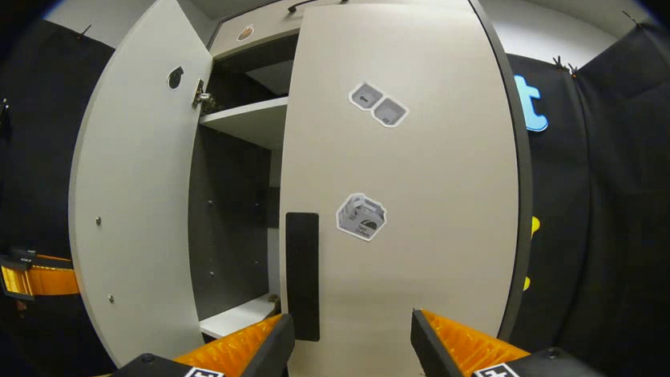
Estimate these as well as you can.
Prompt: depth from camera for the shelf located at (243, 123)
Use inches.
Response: About 18.6in

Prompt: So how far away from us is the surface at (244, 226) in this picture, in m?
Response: About 0.572m

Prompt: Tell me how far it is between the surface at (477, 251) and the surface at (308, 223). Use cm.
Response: About 15.4cm

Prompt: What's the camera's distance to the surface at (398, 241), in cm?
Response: About 21.0cm

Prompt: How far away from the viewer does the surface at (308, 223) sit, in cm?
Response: About 21.4cm

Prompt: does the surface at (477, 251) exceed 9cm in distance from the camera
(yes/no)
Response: Yes

